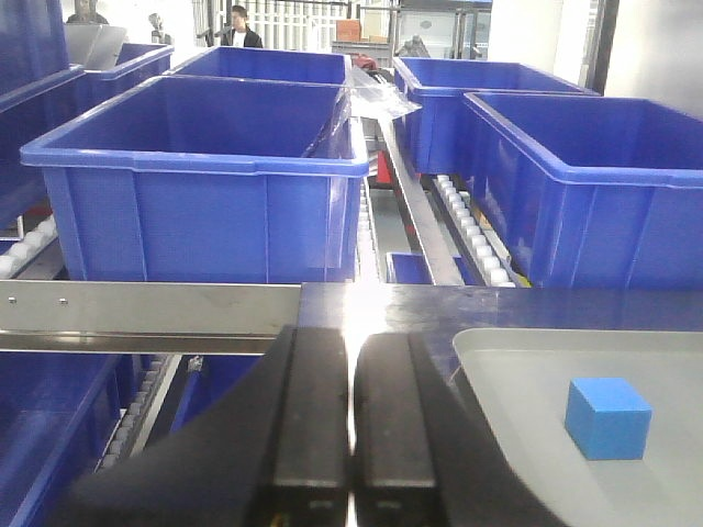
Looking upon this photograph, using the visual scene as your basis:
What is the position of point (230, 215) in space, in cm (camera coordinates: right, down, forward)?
(-11.4, -2.6, 57.2)

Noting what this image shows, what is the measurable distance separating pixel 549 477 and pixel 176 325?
43.5 centimetres

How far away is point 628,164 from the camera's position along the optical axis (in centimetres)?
99.8

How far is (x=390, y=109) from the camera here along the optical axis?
0.767 metres

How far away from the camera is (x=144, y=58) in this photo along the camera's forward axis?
3.676ft

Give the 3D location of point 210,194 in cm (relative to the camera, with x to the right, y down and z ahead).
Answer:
(-13.2, -4.6, 56.0)

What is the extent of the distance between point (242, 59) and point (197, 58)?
0.564 feet

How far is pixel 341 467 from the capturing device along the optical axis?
76mm

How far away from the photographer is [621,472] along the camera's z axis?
0.320 m

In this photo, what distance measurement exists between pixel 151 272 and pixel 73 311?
3.85 inches

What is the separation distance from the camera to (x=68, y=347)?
2.054 feet

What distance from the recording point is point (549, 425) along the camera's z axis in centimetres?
35.8

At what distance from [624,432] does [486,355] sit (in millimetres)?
131

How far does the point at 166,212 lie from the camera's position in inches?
22.37

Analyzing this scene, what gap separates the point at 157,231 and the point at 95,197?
69 millimetres

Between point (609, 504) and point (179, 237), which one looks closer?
point (609, 504)

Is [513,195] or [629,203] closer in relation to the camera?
[629,203]

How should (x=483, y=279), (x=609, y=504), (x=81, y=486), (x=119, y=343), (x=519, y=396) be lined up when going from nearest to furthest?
(x=81, y=486) < (x=609, y=504) < (x=519, y=396) < (x=119, y=343) < (x=483, y=279)

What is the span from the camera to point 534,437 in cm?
34.7

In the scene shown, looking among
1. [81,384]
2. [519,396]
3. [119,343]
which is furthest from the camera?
[81,384]

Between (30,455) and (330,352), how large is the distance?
3.714 feet

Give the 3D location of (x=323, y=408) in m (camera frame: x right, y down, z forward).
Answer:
(-0.002, 0.027, 0.088)

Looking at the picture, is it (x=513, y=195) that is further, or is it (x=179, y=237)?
(x=513, y=195)
